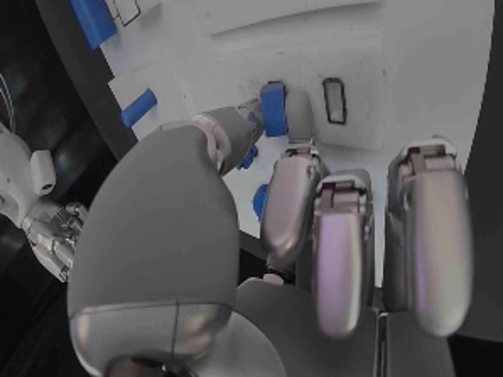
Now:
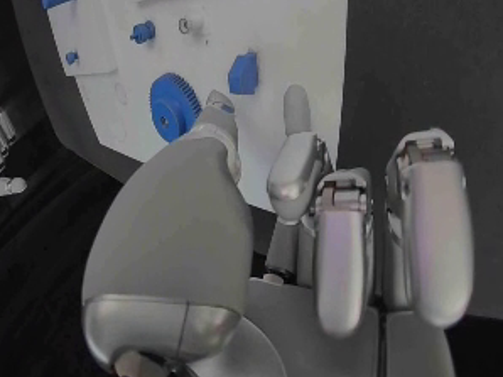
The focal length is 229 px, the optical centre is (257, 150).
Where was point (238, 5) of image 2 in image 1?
[359, 162]
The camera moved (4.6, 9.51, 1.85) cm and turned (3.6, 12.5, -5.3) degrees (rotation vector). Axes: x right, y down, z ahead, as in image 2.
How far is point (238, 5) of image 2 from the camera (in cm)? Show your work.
Same point in image 1: (359, 162)
Lens distortion: too large to triangulate
Depth by eye ≈ 13.6 cm
